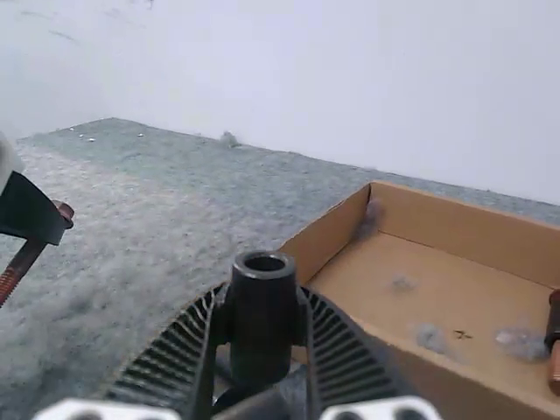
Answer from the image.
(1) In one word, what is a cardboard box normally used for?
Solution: Storage
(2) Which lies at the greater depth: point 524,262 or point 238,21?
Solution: Point 238,21.
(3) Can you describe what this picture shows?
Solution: A gripper with ribbed black fingers holds a dark hollow cylinder beside an open cardboard box on a grey fuzzy surface, with a reddish-brown bolt-like part at the left and a white wall behind.
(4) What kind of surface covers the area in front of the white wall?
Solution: Grey, fuzzy carpet-like material
